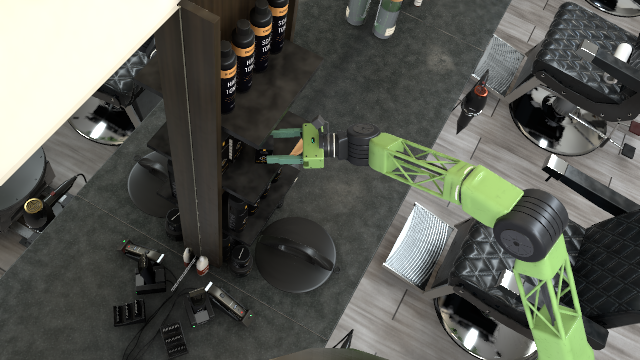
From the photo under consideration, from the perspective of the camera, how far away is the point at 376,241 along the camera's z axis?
211.1 centimetres

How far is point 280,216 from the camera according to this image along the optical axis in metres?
2.109

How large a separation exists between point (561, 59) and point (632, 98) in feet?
1.298

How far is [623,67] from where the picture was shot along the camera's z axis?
113.37 inches

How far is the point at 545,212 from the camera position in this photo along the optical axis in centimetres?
126.6

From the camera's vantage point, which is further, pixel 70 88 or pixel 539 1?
pixel 539 1

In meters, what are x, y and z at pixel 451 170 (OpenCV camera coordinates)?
(0.296, -0.021, 1.360)

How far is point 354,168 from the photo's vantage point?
224.9cm

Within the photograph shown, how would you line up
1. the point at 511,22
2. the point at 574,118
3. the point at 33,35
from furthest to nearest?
the point at 511,22 → the point at 574,118 → the point at 33,35

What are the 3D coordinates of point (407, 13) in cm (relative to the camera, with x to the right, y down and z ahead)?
(39.0, -74.3, 269.8)

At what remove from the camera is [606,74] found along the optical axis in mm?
3085

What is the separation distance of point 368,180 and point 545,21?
2.539 meters

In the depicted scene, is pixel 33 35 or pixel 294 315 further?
pixel 294 315

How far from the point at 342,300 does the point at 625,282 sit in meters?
1.051

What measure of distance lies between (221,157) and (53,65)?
2.214ft

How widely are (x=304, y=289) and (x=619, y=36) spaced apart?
2.434 meters

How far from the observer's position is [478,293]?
2482 mm

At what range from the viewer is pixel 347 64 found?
249.9cm

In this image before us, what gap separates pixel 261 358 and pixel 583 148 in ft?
8.305

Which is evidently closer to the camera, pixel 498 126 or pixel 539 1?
pixel 498 126

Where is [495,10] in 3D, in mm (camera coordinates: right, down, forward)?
(808, -781, 2785)

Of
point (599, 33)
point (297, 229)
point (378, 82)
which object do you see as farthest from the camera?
point (599, 33)

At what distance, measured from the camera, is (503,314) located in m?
2.486
